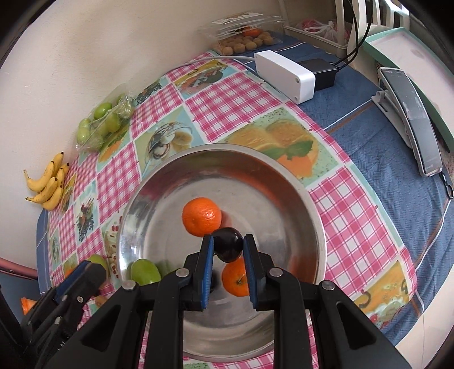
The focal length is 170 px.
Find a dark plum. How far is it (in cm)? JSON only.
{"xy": [227, 245], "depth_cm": 11.9}
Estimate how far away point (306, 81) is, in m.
0.168
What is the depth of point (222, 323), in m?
0.150
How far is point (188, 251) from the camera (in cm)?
18.8
